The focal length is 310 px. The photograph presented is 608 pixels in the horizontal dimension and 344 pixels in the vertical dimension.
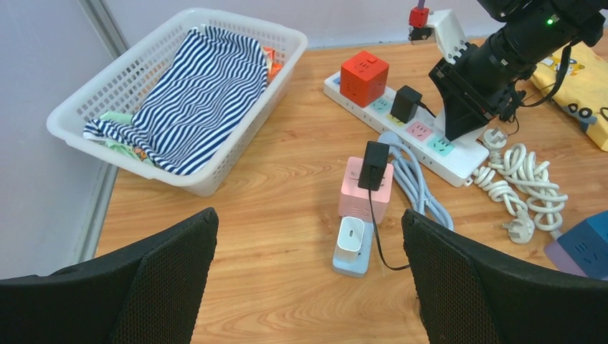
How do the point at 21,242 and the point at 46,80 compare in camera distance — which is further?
the point at 46,80

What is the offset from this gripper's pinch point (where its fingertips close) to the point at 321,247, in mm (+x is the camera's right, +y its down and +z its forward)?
(17, 81, 276)

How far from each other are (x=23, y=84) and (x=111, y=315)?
0.503 meters

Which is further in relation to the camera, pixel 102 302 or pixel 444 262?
pixel 444 262

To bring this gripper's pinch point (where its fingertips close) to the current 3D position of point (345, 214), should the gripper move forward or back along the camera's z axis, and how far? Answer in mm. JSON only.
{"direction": "forward", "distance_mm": 264}

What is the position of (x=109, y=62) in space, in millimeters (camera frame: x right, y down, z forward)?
(-402, -226, 614)

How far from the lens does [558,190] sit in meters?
0.472

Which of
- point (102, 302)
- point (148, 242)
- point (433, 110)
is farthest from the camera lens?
point (433, 110)

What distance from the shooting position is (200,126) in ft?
1.526

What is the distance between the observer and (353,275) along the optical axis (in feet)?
1.284

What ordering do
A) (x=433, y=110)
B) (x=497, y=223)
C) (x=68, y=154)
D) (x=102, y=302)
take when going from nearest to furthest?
(x=102, y=302) → (x=497, y=223) → (x=68, y=154) → (x=433, y=110)

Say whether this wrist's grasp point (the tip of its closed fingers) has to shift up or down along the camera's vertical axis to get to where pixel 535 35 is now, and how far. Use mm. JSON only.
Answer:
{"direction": "up", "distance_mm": 160}

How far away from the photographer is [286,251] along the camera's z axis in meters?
0.422

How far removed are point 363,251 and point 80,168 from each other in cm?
46.9

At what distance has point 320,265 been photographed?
411mm

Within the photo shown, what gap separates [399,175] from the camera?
1.507 feet

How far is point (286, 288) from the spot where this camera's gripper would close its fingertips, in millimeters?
277

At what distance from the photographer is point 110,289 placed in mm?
71

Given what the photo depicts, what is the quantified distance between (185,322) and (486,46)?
0.400 metres

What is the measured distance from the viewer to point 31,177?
1.341 feet

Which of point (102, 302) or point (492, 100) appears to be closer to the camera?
point (102, 302)

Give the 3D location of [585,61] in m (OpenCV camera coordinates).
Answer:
(0.534, -0.219, 0.592)

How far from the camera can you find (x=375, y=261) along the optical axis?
41.3 cm

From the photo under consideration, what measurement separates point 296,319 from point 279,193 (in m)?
0.181

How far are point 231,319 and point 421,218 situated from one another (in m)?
0.326

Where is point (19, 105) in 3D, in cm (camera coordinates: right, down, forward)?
(-38.1, -9.1, 40.2)

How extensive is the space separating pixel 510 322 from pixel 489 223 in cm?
43.3
